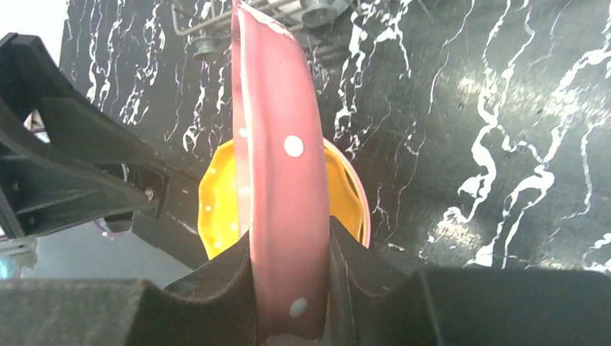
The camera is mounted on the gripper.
**Which sits closer to the camera, the spot at pixel column 567, row 212 or the spot at pixel column 421, row 24, in this frame?**
The spot at pixel column 567, row 212

**Tell which is farther away: the spot at pixel column 506, row 17 or the spot at pixel column 55, row 82.**
The spot at pixel column 506, row 17

**Could you check which is nearer to the camera, the spot at pixel column 569, row 182 or the spot at pixel column 380, row 29?**
The spot at pixel column 569, row 182

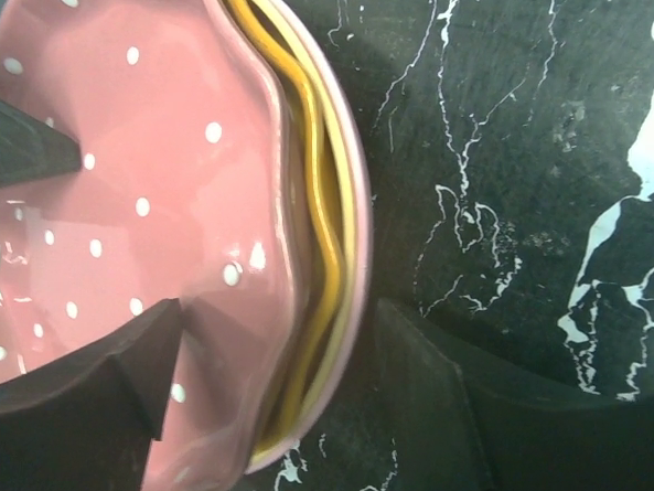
**Which sits closer to the camera, the spot at pixel column 436, row 484 or the spot at pixel column 211, row 93, in this frame?**
The spot at pixel column 436, row 484

**Tell which is farther away: the spot at pixel column 651, row 280 or the spot at pixel column 149, row 159.**
The spot at pixel column 149, row 159

**Could you check which is nearer to the camera, the spot at pixel column 580, row 3 or the spot at pixel column 364, row 452?**
The spot at pixel column 580, row 3

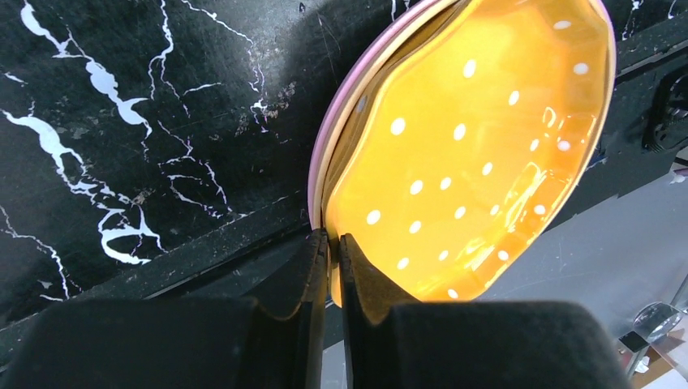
**Which sits closer to the camera, the spot at pixel column 515, row 198 or the spot at pixel column 107, row 247, in this frame?**
The spot at pixel column 107, row 247

**Tell which is farther away: the spot at pixel column 305, row 211 or the spot at pixel column 287, row 53.**
The spot at pixel column 305, row 211

**Could you check which is nearer to the camera, the spot at pixel column 234, row 89 or the spot at pixel column 594, row 51?**
The spot at pixel column 234, row 89

